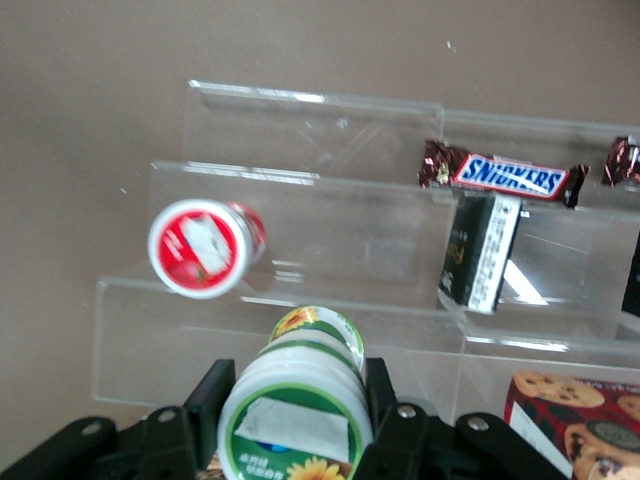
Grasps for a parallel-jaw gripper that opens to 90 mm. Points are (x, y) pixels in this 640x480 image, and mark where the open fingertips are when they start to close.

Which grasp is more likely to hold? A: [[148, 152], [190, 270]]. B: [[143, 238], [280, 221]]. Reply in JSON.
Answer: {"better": "B", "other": "finger_hits_object"}

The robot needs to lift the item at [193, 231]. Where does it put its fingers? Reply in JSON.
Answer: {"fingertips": [[193, 185], [233, 303]]}

